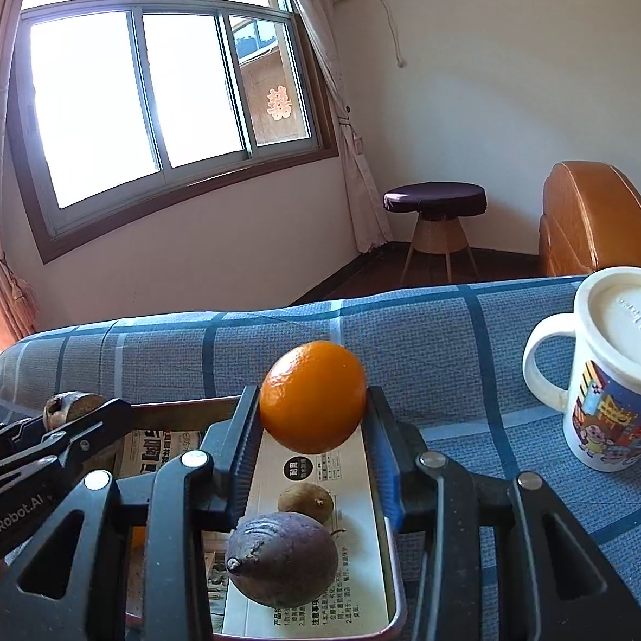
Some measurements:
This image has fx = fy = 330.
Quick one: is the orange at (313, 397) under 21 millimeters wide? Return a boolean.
false
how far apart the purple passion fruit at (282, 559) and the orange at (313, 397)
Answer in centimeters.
7.4 centimeters
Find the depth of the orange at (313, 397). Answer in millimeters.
104 millimeters
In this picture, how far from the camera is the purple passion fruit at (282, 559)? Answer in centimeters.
10.7 centimeters
